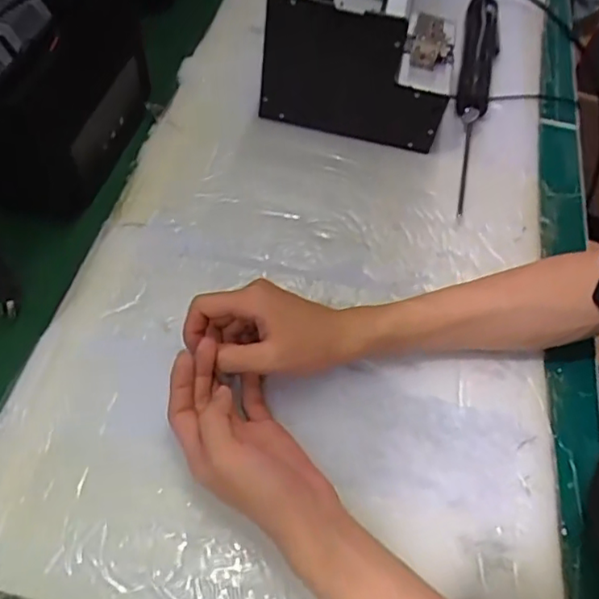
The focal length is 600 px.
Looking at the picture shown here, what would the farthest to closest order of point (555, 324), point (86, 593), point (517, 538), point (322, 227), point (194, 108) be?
point (194, 108)
point (322, 227)
point (555, 324)
point (517, 538)
point (86, 593)

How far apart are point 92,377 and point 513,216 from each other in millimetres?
399

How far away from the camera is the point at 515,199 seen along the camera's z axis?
0.579 metres

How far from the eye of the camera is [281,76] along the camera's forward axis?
0.541 meters

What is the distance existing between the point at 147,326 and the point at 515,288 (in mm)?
286

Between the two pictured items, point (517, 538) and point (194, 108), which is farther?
point (194, 108)

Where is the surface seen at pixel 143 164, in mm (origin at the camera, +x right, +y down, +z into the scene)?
(-149, -129, 564)

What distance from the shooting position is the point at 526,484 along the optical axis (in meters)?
0.430

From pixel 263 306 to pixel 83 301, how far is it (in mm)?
157

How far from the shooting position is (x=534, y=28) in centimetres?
75.6

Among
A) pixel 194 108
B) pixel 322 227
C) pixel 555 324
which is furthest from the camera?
pixel 194 108

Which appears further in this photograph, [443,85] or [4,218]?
[443,85]

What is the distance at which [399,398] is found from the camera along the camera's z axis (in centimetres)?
46.2

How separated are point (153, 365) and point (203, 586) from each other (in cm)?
15.7

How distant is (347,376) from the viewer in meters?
0.462

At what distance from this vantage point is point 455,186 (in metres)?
0.577

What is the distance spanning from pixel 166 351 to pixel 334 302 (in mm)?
145

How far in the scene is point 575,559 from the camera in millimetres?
416

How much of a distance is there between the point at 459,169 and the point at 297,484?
1.204 ft

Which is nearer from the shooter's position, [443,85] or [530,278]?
[530,278]

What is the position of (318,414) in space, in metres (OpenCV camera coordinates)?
(0.014, 0.085, 0.447)

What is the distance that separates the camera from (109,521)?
390mm

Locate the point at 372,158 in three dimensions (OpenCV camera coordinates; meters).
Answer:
(0.073, -0.142, 0.595)
